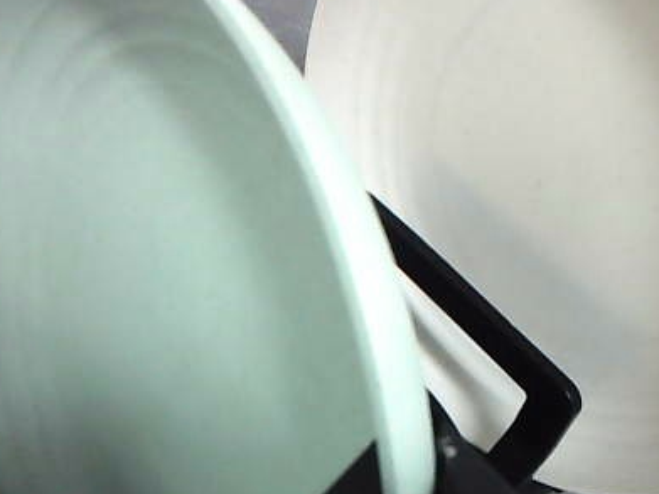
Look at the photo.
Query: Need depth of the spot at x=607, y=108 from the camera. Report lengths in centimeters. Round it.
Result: 23 cm, roughly.
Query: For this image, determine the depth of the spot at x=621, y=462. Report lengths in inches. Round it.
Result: Its depth is about 9 in.
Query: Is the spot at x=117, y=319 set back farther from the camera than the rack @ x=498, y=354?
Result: No.
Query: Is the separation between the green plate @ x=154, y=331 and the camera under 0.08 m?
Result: No.
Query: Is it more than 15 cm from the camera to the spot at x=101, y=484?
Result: Yes.
